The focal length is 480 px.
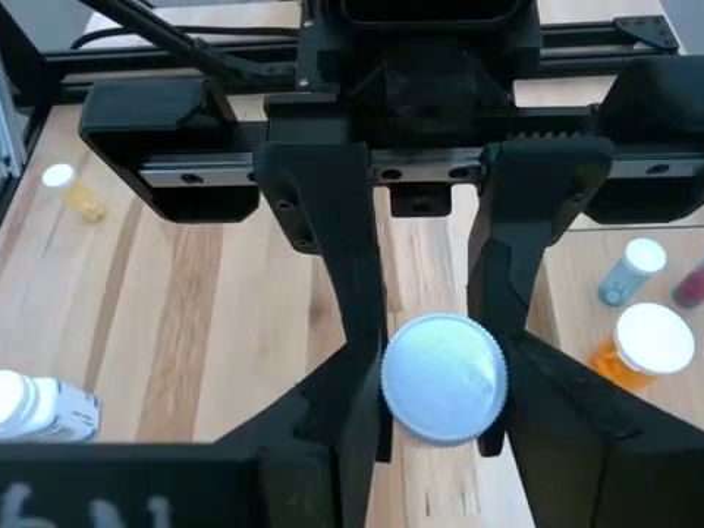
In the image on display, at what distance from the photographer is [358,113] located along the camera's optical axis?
0.128m

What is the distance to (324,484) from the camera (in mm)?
61

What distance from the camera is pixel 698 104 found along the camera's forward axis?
0.361 feet

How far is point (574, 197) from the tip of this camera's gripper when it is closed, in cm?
5.3

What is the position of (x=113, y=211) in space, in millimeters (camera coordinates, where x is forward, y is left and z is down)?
(508, 244, -53)

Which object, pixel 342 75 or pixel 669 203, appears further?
pixel 669 203

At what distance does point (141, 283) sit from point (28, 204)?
0.174m

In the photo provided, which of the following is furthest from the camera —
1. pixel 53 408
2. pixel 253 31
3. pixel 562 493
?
pixel 253 31

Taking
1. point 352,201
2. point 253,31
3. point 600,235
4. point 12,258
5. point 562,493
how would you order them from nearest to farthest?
point 562,493 → point 352,201 → point 600,235 → point 12,258 → point 253,31

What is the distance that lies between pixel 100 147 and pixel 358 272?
7.8 cm

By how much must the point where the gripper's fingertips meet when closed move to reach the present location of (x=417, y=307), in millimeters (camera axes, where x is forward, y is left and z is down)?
(313, -39, 20)

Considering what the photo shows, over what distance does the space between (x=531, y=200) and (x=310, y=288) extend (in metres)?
0.336

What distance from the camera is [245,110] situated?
56.2 centimetres

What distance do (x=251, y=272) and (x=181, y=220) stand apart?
0.288 meters

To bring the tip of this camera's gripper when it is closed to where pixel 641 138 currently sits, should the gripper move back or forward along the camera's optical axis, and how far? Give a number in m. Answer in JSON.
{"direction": "forward", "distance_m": 0.021}

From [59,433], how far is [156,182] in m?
0.298

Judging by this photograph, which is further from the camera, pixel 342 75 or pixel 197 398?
pixel 197 398

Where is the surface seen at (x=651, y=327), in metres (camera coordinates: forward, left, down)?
(0.275, -0.185, 0.039)

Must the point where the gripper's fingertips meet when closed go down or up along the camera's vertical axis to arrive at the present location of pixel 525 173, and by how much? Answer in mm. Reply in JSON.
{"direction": "up", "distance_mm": 42}

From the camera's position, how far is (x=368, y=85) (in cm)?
12.7

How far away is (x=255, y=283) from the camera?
0.449m

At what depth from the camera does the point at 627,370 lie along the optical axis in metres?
0.287

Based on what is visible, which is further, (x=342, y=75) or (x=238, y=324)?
(x=238, y=324)

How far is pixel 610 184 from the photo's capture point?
0.498ft

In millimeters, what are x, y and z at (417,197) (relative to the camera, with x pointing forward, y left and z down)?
(165, -23, -23)

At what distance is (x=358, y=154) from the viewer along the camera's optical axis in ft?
0.379

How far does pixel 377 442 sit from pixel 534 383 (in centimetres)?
3.7
